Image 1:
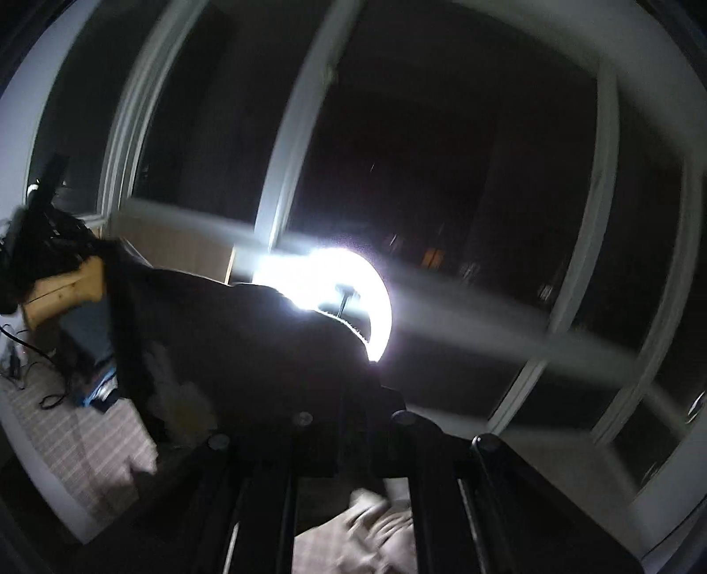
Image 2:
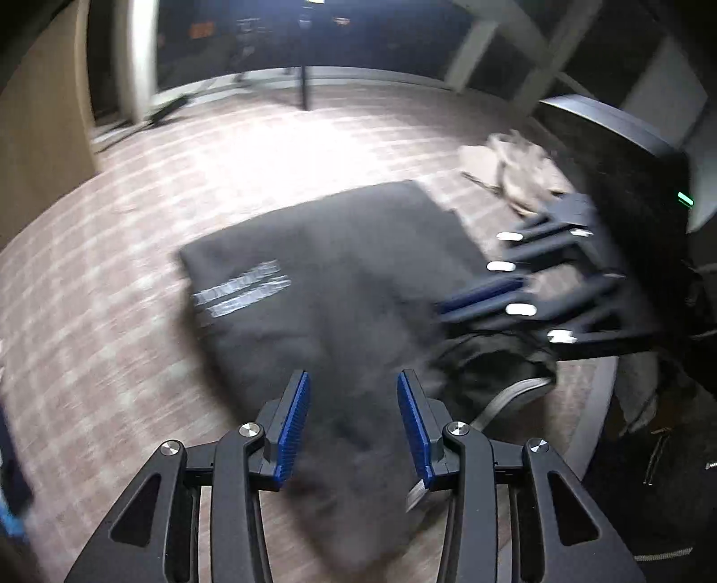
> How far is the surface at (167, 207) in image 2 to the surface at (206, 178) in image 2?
about 1.9 inches
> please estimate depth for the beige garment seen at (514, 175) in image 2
about 13.1 inches
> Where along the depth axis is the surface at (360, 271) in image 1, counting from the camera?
about 20.4 inches
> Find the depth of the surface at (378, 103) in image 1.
about 23.4 inches
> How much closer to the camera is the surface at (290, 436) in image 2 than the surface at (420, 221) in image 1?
23.4 inches
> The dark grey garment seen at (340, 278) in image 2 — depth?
about 7.9 inches
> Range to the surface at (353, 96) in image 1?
about 23.5 inches
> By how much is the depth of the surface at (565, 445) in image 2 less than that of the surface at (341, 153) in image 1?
18.0 inches
